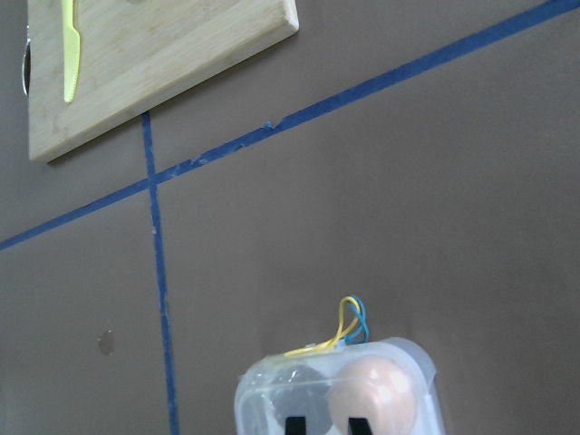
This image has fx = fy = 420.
Q: What's the camera depth reading for point <178, 298>? Report lengths in centimetres. Digits only.
A: 34.5
Q: What's the camera depth reading for point <137, 339>? Report lengths in centimetres. Digits only.
A: 36.5
Q: What's the camera depth reading for point <512, 157>? Report lengths in centimetres. Digits only.
A: 23.1
